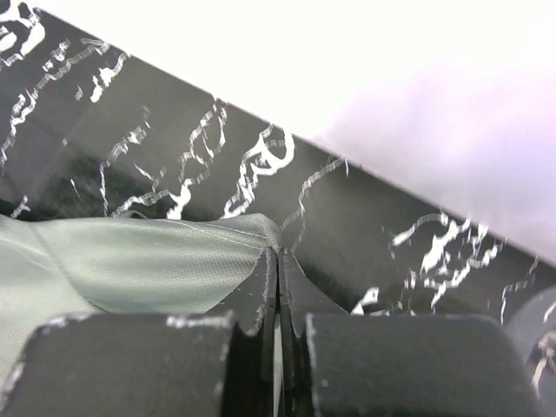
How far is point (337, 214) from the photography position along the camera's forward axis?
22.8cm

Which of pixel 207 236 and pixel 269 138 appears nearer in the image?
pixel 207 236

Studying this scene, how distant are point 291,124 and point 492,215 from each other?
0.143 meters

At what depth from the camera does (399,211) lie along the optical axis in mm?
229

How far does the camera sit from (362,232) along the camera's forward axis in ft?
0.741

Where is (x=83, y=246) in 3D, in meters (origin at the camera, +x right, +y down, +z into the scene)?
(-0.127, 0.022, 0.217)

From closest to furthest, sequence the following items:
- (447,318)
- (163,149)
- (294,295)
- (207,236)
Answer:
(447,318)
(294,295)
(207,236)
(163,149)

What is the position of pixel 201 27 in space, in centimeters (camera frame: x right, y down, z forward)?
(-5.2, -12.0, 21.9)

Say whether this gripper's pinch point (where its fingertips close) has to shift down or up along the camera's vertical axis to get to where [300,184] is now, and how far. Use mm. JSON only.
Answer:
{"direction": "up", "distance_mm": 38}

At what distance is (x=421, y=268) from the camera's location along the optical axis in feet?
0.729

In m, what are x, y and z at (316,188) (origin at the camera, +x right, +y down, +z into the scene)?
(0.024, -0.016, 0.231)

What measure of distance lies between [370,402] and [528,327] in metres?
0.247

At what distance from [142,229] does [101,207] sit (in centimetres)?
3.6

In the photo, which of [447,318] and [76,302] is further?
[76,302]

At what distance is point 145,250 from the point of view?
21.2cm

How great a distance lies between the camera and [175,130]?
0.237 m

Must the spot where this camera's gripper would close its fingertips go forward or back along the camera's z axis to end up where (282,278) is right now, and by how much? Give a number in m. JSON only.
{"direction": "back", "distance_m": 0.042}

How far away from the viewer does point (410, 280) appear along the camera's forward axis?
220 millimetres

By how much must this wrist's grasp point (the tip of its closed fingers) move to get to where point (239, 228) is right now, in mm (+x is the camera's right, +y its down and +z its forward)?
(-25, -9, 68)

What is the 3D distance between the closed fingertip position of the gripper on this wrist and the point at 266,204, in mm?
83

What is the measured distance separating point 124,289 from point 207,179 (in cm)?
8.8

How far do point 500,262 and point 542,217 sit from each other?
4.1 cm

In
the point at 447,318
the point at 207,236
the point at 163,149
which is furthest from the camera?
the point at 163,149

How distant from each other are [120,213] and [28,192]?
6.4 centimetres

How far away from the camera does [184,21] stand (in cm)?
22.2

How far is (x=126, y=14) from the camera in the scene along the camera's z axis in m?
0.238

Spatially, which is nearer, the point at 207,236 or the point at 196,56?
the point at 207,236
